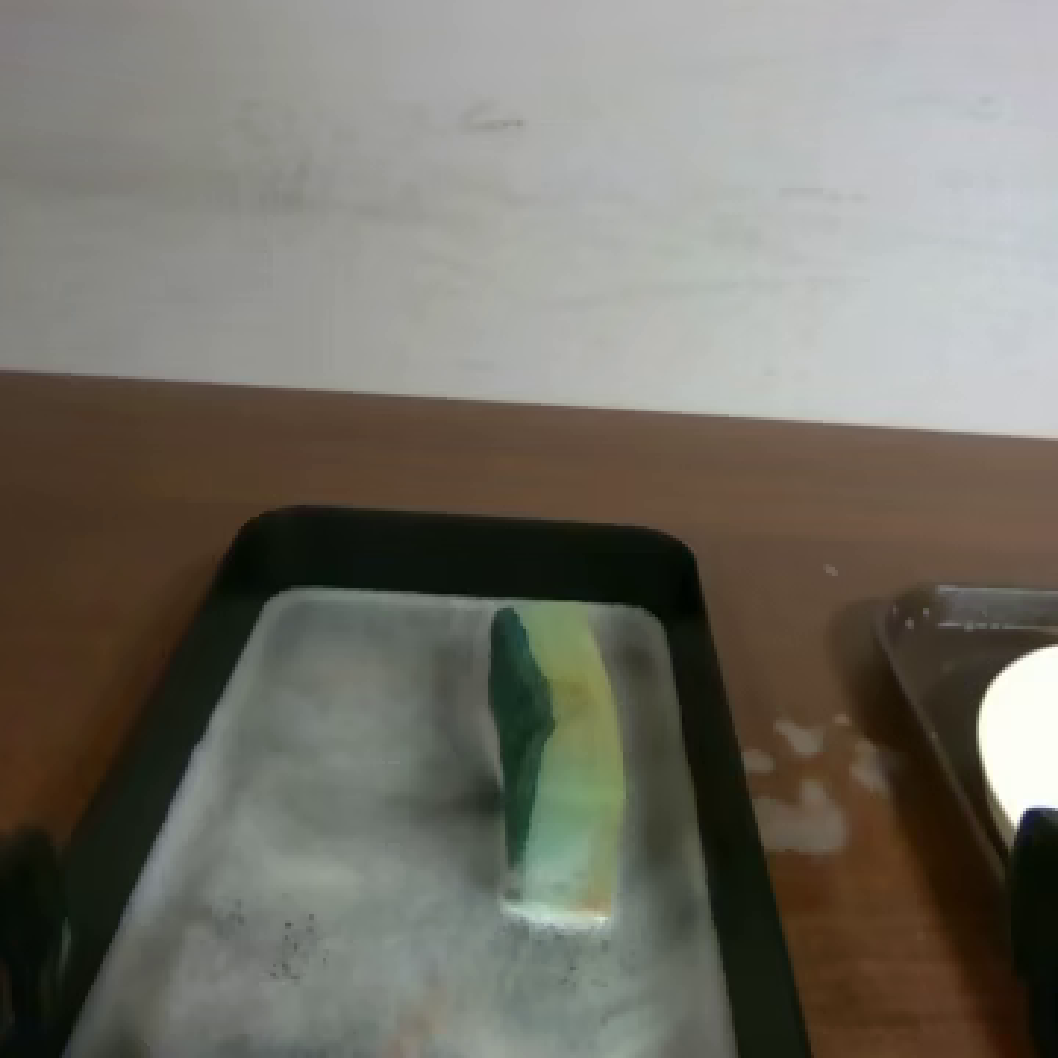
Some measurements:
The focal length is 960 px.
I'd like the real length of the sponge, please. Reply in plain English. Estimated 10.3cm.
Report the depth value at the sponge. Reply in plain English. Looks like 29.8cm.
